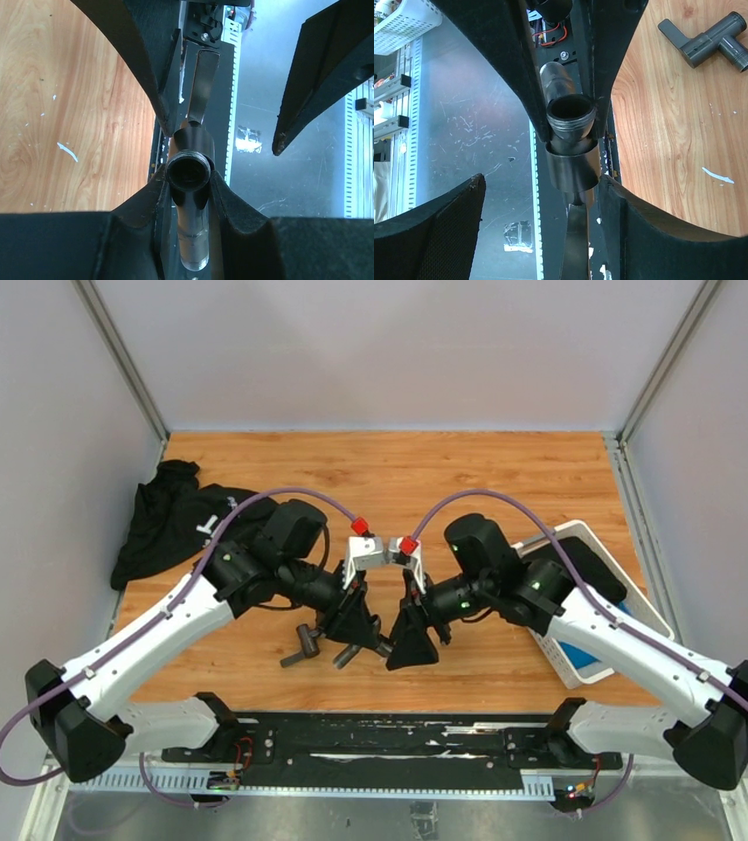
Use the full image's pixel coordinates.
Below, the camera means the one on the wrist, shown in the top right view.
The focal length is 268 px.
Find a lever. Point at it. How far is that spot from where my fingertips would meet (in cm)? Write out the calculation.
Where the fingertips would meet: at (542, 180), depth: about 14.9 cm
Lever: at (576, 246), depth: about 12.9 cm
Forward = object depth - fingertip depth = 12.9 - 14.9 = -2.0 cm
Right of the fingertips: about 1.8 cm
Down from the fingertips: about 3.0 cm
Distance = sqrt(forward^2 + right^2 + down^2) = sqrt((-2.0)^2 + 1.8^2 + 3.0^2) = 4.0 cm
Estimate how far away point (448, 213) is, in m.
0.095
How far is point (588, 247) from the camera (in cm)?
12.9
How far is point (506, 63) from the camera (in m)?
0.089
